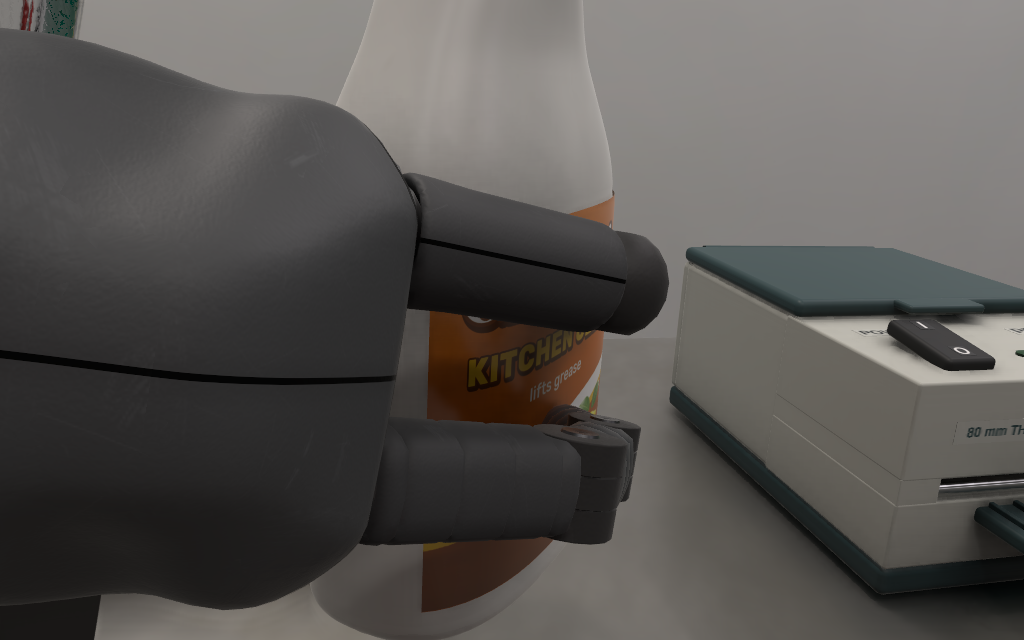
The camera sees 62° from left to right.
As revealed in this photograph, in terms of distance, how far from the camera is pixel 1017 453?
0.291 metres

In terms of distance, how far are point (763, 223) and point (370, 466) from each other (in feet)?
6.600

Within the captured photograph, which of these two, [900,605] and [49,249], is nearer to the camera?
[49,249]

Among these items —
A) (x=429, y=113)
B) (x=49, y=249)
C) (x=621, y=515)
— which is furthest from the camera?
(x=621, y=515)

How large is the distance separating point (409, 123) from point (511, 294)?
0.057 meters

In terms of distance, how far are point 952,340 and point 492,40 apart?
0.212m

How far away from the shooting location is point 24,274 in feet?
0.251

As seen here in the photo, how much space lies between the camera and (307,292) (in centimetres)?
9.1

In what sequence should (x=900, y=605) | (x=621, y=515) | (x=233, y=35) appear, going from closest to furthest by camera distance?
(x=900, y=605)
(x=621, y=515)
(x=233, y=35)

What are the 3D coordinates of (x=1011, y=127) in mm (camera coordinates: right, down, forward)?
(1222, -471, 2095)

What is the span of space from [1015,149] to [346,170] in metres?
2.411

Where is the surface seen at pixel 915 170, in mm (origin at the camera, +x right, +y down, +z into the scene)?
(973, -361, 2066)

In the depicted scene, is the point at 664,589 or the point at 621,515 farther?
the point at 621,515

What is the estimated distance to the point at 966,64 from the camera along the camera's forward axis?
2017 millimetres

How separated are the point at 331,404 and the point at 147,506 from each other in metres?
0.022

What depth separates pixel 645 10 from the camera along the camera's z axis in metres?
1.801

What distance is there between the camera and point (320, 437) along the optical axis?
0.096 meters

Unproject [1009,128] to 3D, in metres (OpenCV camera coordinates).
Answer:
(1.216, -0.468, 2.095)

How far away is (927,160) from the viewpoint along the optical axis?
2.066 metres

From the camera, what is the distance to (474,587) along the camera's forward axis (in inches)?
7.79

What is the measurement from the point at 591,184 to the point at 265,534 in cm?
13.7

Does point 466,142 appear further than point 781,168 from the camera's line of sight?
No

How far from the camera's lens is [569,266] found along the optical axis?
0.135 meters
